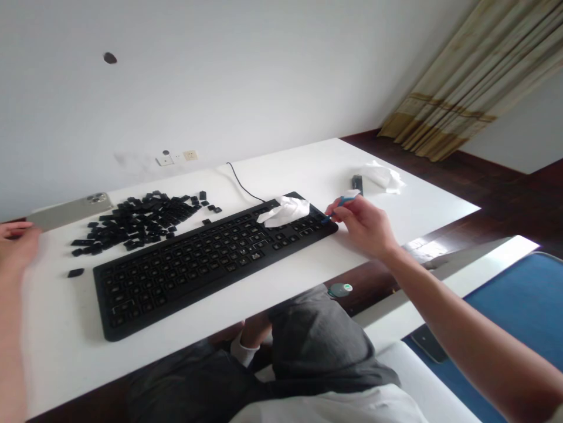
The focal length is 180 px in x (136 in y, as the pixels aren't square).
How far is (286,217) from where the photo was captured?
0.344 m

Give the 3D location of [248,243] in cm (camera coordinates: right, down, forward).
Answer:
(-6.2, 7.9, 32.9)

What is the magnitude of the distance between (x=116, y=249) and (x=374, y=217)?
0.456 m

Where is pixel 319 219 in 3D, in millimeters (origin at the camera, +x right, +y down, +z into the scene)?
(72, 20, 386)

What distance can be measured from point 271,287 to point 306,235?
0.446 feet

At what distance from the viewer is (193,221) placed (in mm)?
362

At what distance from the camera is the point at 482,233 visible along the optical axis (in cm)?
138.7

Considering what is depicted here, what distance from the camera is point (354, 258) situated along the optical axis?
349mm

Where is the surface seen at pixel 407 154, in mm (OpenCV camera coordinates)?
(1204, -738, 2021)

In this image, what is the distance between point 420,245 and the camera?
1.273 metres

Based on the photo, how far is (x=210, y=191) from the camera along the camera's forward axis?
42.6cm

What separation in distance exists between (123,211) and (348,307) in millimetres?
1068

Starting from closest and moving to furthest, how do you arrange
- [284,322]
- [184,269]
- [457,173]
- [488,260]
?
[184,269]
[284,322]
[488,260]
[457,173]

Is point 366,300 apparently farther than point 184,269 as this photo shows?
Yes

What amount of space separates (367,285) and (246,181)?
948 millimetres

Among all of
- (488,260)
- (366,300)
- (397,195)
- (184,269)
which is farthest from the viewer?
(366,300)

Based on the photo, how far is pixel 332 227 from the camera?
0.378m

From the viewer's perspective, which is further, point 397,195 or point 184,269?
point 397,195

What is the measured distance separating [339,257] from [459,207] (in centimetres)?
33.8

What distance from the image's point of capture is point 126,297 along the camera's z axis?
0.240 meters

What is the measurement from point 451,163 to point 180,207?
221.3 cm

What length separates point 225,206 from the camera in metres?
0.394

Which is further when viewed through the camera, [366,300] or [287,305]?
[366,300]
